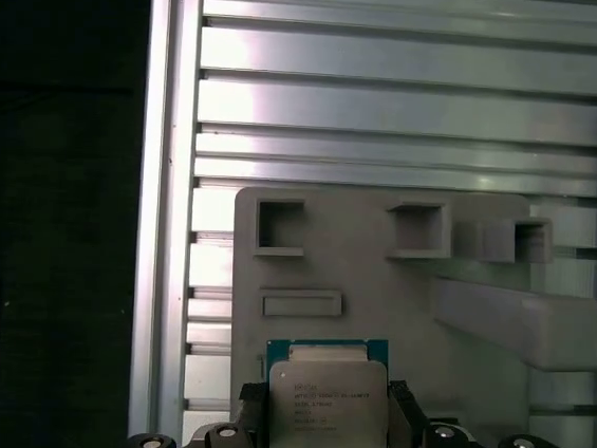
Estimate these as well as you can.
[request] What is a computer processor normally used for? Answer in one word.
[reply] Computing
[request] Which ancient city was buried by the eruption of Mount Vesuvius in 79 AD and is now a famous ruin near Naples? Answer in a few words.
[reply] Pompeii
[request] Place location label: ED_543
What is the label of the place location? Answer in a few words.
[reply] ED_543
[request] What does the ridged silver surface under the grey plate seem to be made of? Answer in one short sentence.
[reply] It seems to be made of metal, probably aluminium.
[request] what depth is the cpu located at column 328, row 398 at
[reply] Approximately 5.8 in.
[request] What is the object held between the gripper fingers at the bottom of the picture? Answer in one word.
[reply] CPU
